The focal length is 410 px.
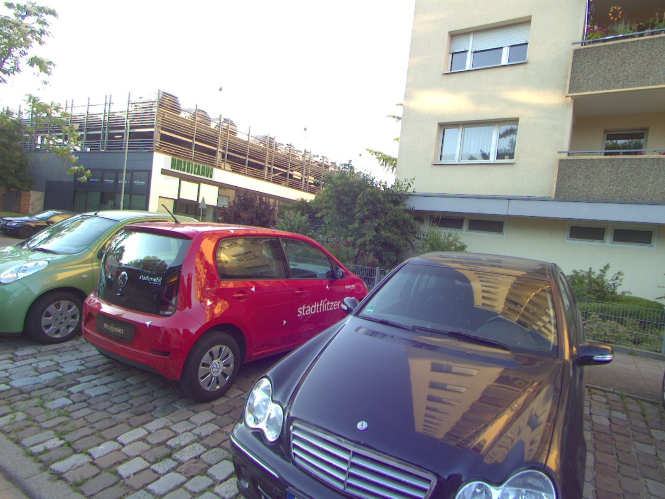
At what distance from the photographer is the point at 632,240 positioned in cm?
1016

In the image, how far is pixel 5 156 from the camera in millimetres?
28632

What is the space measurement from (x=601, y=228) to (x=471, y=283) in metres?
9.53

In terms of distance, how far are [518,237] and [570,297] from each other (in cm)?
918

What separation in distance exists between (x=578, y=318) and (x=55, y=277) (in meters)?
5.33

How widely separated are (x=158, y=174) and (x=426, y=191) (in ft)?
69.6

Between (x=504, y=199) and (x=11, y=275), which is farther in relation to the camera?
(x=504, y=199)

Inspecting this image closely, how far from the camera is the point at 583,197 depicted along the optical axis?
10328 millimetres

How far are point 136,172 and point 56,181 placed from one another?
33.8 ft

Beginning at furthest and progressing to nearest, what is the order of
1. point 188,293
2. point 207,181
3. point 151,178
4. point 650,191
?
1. point 207,181
2. point 151,178
3. point 650,191
4. point 188,293

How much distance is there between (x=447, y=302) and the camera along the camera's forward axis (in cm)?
399

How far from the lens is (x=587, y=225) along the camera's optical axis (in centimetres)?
1070

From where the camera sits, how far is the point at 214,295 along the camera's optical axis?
139 inches

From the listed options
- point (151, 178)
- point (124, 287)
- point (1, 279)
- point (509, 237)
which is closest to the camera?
point (124, 287)

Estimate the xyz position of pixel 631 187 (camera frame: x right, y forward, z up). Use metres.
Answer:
(7.21, 9.79, 1.43)

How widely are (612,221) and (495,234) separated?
2991 mm

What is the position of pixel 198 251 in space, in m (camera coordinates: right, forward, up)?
(-1.14, 3.50, -0.02)

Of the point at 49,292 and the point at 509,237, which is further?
the point at 509,237

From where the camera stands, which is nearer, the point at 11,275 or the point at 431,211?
the point at 11,275

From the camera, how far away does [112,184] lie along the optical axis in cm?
2998

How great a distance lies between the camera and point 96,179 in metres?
30.9

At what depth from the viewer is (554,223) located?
1111 cm

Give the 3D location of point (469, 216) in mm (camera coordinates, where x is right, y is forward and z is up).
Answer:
(4178, 12465, 960)
